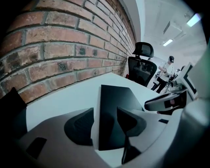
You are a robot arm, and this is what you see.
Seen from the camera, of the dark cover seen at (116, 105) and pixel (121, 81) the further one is pixel (121, 81).
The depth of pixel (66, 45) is 12.0 cm.
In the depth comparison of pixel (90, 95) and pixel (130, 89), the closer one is pixel (90, 95).
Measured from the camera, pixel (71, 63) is 16.6 cm away.
